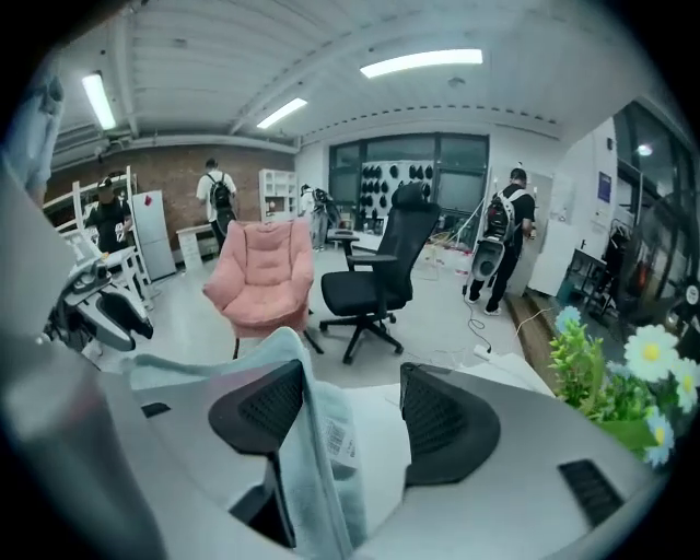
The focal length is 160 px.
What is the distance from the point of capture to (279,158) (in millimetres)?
3437

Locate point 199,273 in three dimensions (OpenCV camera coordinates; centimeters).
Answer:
(-251.4, -16.1, 217.6)

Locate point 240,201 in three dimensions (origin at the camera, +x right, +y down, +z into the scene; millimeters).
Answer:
(-2517, -1857, 3112)

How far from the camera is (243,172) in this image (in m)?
2.911

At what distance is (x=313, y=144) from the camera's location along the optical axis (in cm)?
336.9

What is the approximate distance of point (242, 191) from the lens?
3071 mm

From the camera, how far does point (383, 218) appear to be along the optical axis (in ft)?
11.281

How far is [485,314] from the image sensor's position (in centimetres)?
154.9

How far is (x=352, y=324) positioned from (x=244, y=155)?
13.990ft

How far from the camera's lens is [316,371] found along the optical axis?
97.5 cm

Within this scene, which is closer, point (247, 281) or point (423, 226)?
point (423, 226)

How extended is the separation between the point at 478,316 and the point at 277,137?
17.278ft

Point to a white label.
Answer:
[338,441]

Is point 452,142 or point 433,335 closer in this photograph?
point 433,335

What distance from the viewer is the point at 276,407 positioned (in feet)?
0.199

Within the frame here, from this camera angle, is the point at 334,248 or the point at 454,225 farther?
the point at 334,248

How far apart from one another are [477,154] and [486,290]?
2.363 meters

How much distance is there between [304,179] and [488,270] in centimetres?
443.8
